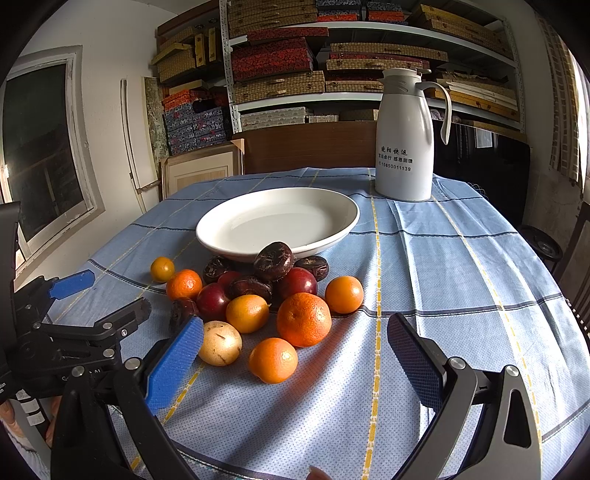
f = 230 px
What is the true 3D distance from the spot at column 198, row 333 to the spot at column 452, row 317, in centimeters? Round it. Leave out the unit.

23

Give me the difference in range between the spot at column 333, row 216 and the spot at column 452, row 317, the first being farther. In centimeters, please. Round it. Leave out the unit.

19

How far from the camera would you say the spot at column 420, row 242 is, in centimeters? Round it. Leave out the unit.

30

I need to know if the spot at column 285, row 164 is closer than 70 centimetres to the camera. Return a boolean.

False

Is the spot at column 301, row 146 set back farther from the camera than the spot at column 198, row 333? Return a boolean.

True

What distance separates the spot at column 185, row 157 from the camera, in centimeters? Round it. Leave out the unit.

129

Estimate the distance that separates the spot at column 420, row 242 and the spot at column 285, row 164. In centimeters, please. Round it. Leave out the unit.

110

